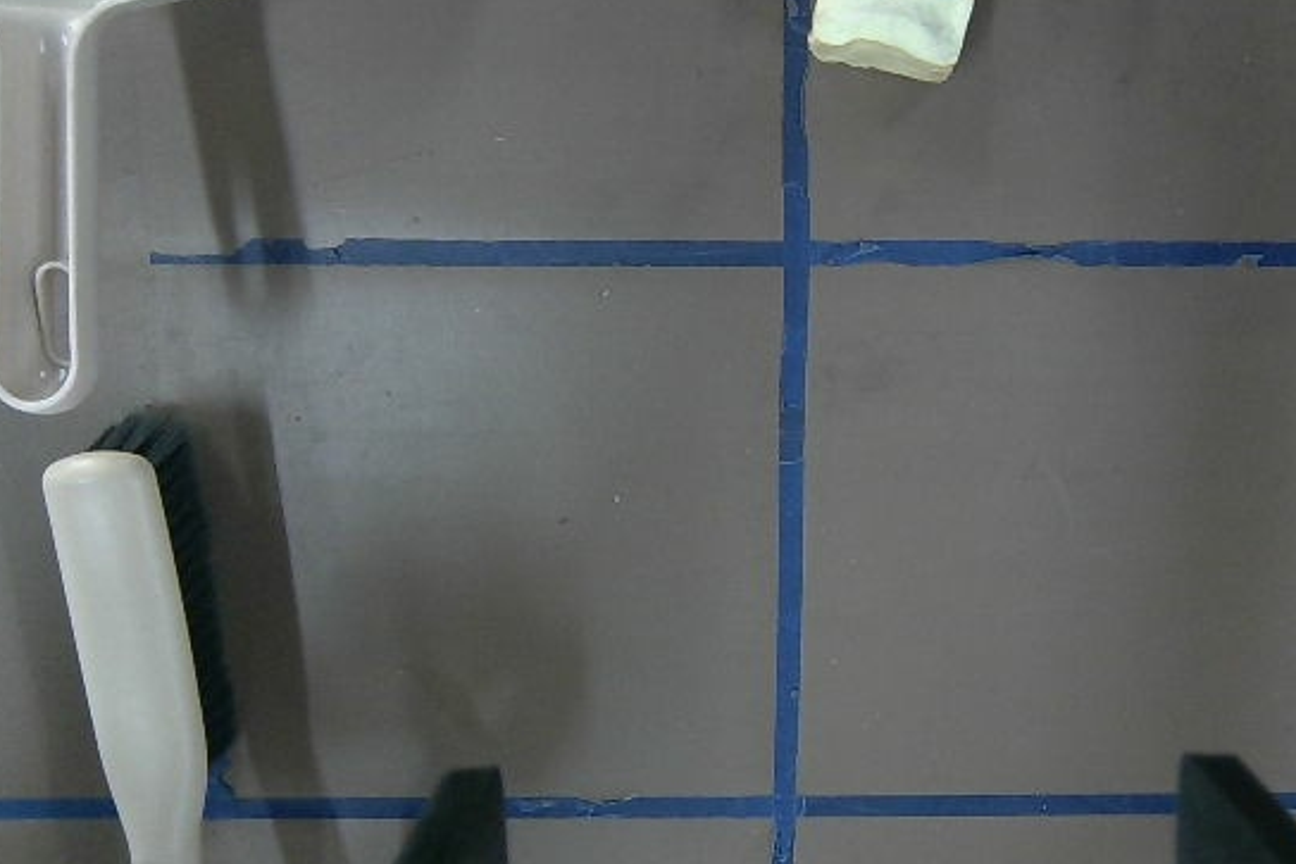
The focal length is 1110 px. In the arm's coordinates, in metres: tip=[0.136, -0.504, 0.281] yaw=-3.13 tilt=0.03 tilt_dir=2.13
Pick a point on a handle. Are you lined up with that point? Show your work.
Handle: pixel (39, 48)
Spot straight below the gripper: (769, 432)
Error right in the image ≈ -0.233 m
Error up in the image ≈ 0.144 m
Image right, in the arm's axes = (cos(yaw), sin(yaw)) = (cos(-3.13), sin(-3.13)) = (-1.000, -0.012)
Image up, in the arm's axes = (-sin(yaw), cos(yaw)) = (0.012, -1.000)
Move = error right * image right + error up * image up = -0.233 * (-1.000, -0.012) + 0.144 * (0.012, -1.000) = (0.235, -0.141) m
Target = tip + move = (0.136, -0.504) + (0.235, -0.141) = (0.371, -0.645) m
Length of the move = sqrt(0.235^2 + (-0.141)^2) = 0.274 m
Lined up (within 0.02 m)? 0.274 >= 0.02, so no
